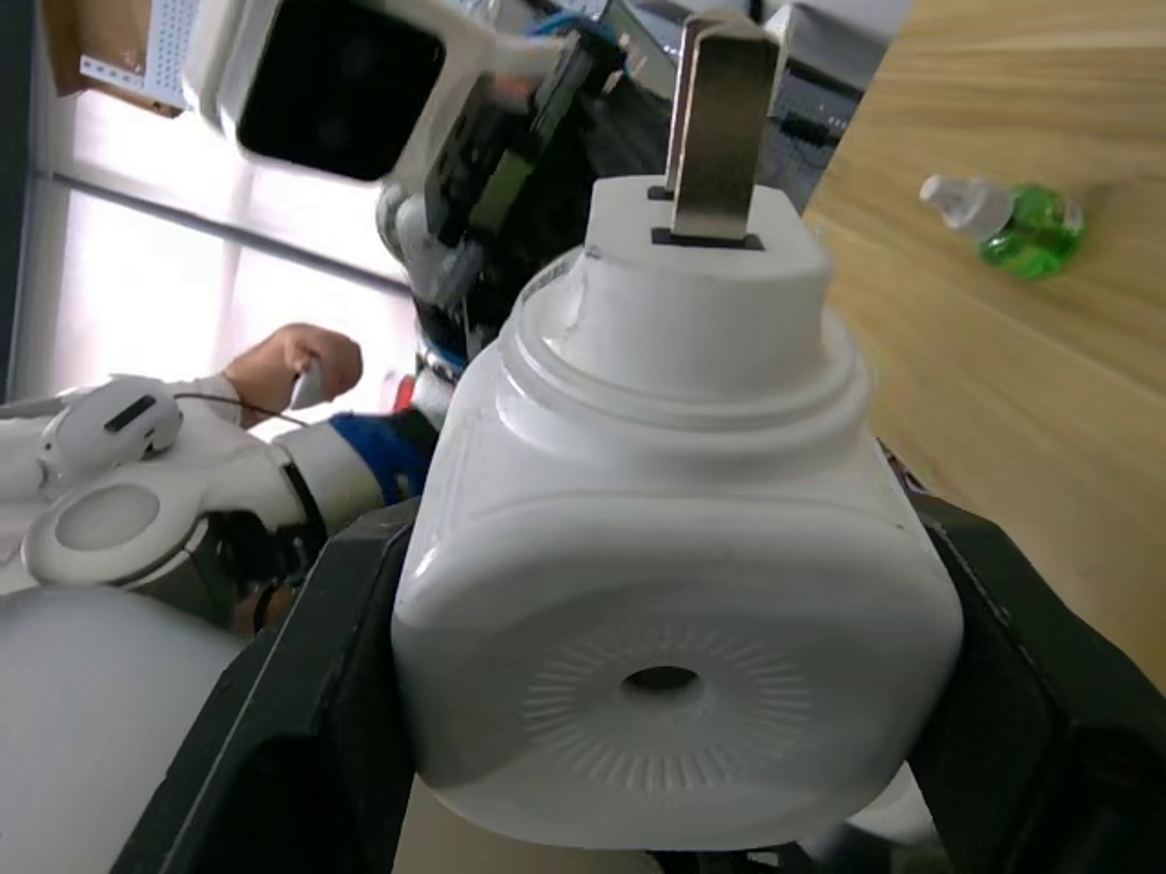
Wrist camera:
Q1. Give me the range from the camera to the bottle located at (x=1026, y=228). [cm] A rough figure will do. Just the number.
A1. 35

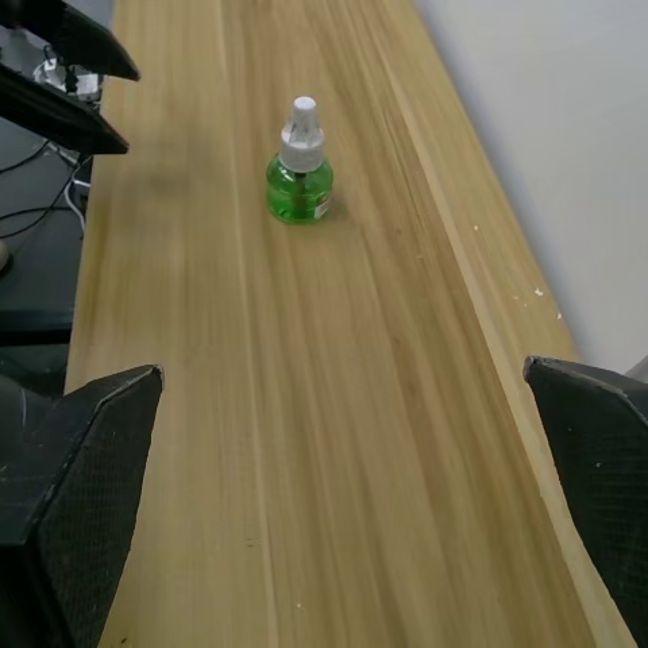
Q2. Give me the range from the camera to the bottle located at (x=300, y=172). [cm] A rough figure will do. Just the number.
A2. 32

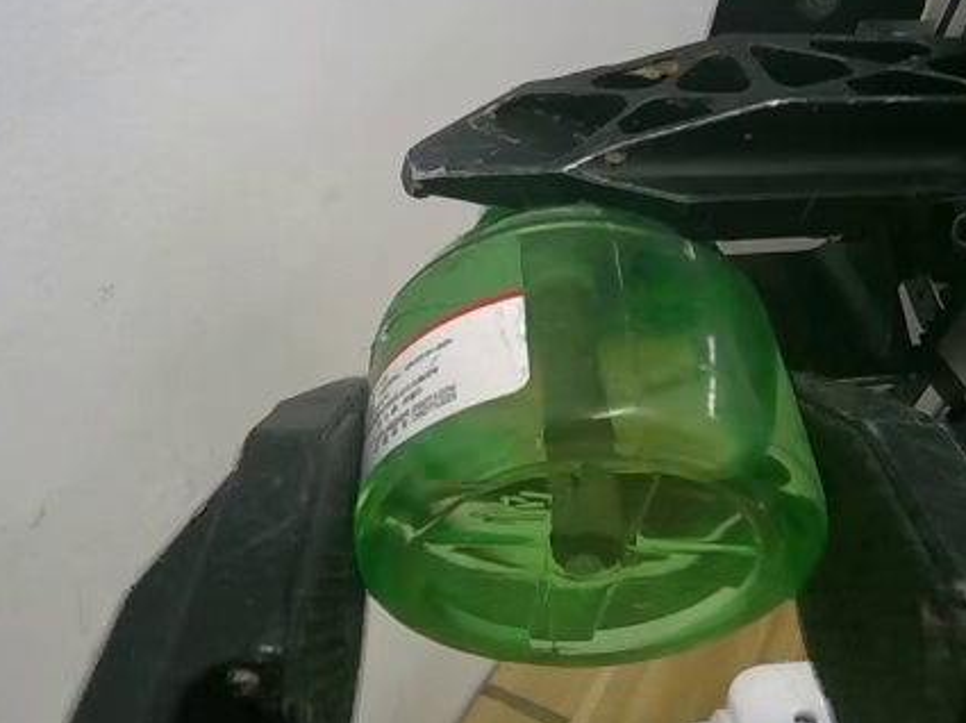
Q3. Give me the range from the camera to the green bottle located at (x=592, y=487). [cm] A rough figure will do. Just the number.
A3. 7

